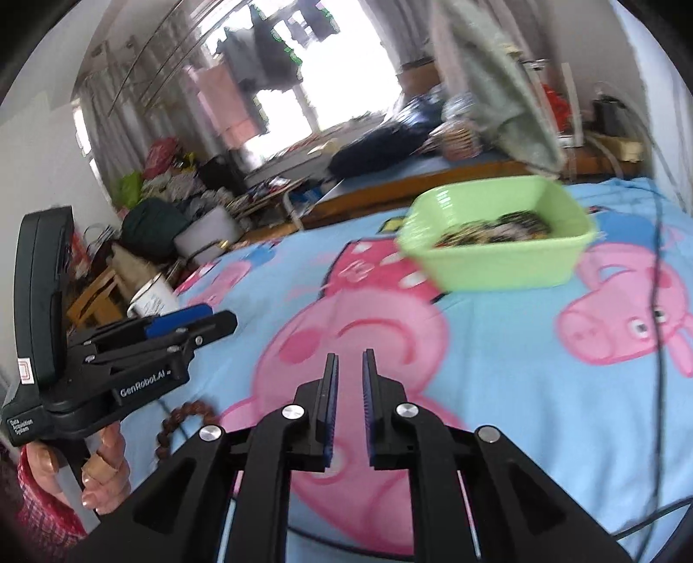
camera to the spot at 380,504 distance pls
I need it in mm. 111 mm
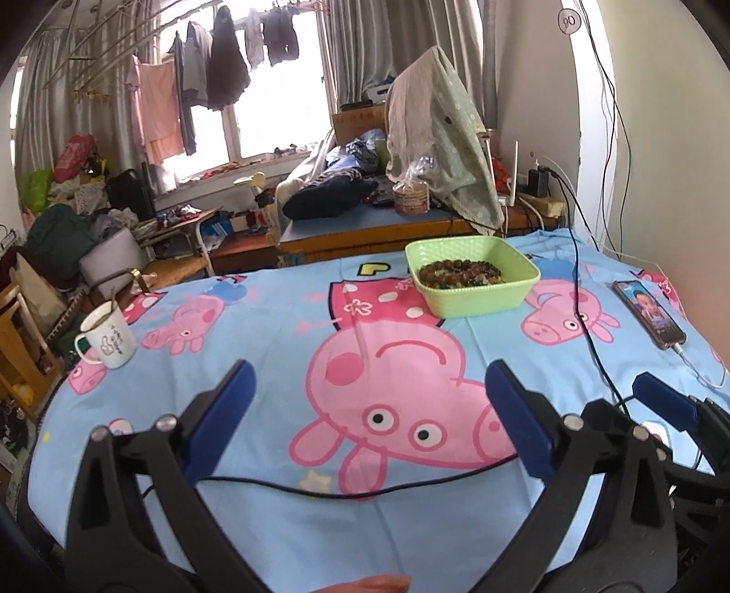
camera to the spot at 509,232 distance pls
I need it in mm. 578 mm
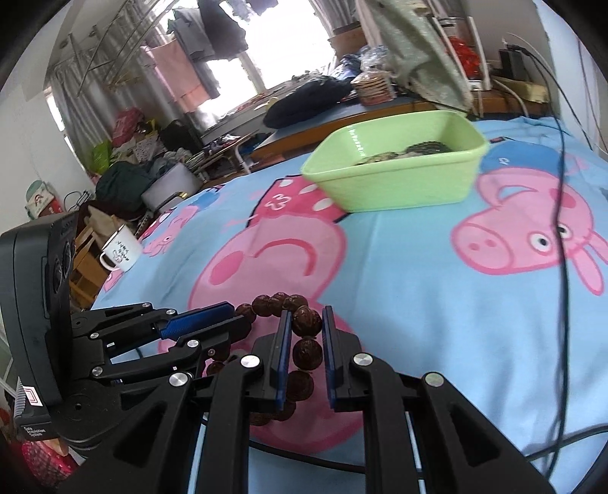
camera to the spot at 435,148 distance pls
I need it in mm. 236 mm
